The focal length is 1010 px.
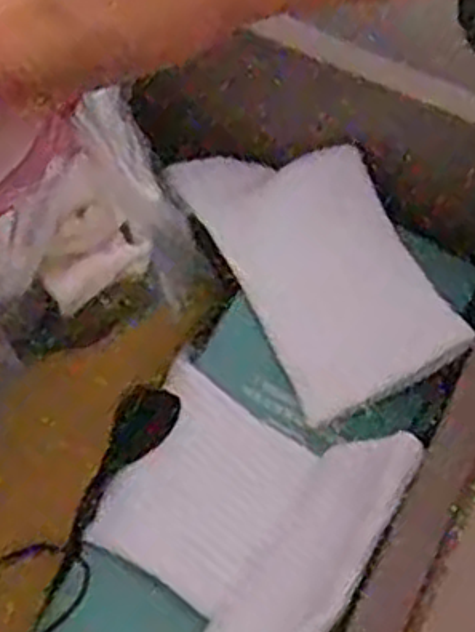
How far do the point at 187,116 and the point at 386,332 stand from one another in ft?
0.48

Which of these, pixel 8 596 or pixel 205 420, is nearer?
pixel 8 596

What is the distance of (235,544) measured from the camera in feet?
1.24

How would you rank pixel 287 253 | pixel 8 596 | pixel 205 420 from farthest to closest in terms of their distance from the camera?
pixel 287 253 > pixel 205 420 > pixel 8 596

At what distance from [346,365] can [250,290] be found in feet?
0.17

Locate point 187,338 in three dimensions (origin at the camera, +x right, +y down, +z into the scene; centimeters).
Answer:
(-2.0, 0.9, 41.3)

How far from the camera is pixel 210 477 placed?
0.39 m

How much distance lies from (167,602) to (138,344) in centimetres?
10.1

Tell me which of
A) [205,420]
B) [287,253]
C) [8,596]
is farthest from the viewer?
[287,253]

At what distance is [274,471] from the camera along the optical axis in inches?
15.38

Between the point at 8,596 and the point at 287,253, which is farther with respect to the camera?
the point at 287,253

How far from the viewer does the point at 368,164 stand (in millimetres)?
447

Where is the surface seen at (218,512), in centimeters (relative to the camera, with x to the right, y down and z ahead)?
(-0.7, 7.3, 38.2)

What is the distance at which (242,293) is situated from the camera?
0.43 meters

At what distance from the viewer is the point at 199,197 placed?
466 millimetres

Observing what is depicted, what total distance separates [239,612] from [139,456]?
6.9 cm

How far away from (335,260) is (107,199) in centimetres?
10.0

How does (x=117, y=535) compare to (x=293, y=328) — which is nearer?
(x=117, y=535)

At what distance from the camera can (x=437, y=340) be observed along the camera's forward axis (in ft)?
1.35

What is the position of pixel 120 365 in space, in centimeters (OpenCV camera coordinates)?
(-4.6, 1.9, 40.7)

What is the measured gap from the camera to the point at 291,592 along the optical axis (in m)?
0.34

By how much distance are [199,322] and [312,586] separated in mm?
124

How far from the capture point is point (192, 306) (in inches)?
16.42
